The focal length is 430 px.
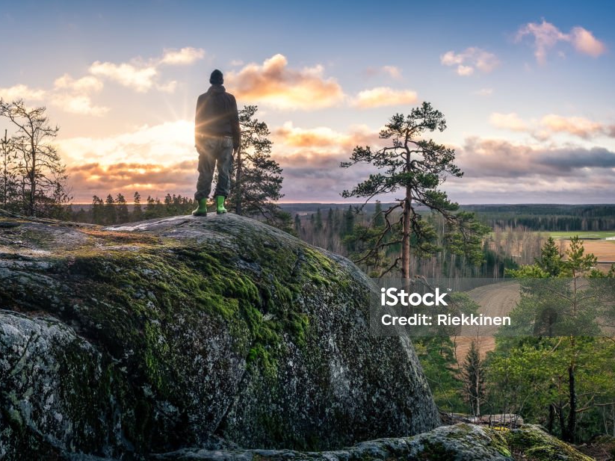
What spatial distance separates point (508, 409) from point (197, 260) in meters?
37.4

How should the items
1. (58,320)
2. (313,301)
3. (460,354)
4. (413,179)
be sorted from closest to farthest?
1. (58,320)
2. (313,301)
3. (413,179)
4. (460,354)

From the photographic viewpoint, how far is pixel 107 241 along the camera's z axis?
6147 mm

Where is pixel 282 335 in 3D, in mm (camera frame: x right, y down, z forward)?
(-334, 1364, 5559)

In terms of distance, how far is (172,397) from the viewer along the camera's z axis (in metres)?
4.09

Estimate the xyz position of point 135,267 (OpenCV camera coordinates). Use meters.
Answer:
(-1.97, 0.43, 4.83)

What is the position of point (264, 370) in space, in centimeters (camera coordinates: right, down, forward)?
(-51, 167, 509)

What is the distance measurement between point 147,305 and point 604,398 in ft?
156

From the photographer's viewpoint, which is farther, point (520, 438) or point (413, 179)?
point (413, 179)

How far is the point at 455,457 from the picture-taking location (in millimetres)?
4477

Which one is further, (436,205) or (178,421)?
(436,205)

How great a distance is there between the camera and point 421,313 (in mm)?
22041

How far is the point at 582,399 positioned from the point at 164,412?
129 ft

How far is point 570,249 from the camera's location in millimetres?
24891

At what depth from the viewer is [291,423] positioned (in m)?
5.08

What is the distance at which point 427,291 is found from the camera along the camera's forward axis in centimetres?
2582

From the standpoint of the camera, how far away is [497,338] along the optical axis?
3658cm

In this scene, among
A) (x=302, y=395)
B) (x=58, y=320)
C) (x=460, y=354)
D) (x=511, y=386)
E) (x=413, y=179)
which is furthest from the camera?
(x=460, y=354)

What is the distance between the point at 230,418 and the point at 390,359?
10.2 feet

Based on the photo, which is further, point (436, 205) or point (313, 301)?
point (436, 205)

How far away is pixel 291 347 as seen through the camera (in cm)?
554

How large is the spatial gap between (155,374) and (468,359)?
3561 centimetres

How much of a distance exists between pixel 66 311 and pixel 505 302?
7714 centimetres
